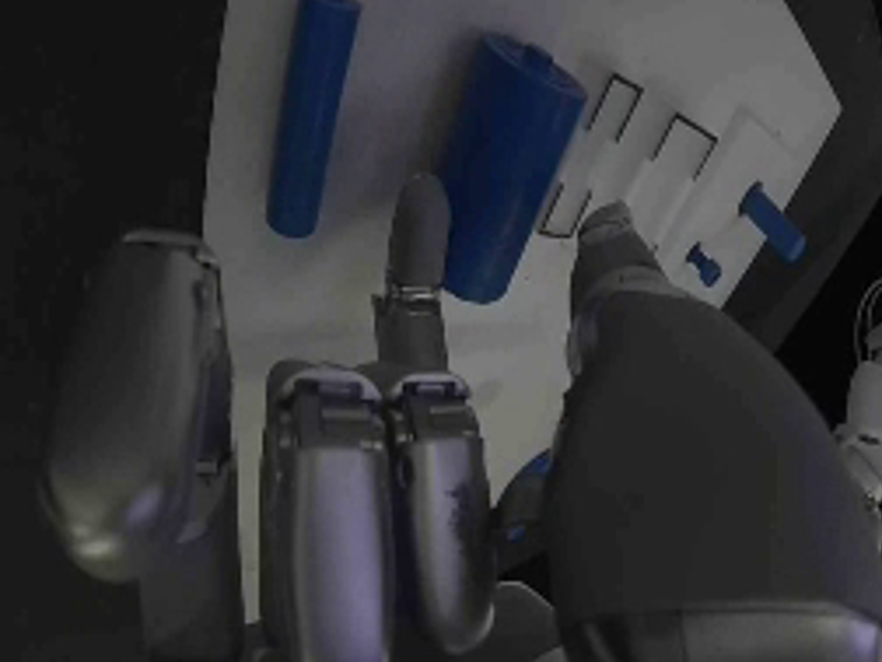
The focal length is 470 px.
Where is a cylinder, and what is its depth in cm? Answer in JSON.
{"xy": [519, 117], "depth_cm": 11.6}
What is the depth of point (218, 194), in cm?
11.2
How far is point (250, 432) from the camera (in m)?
0.152
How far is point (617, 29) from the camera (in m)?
0.151
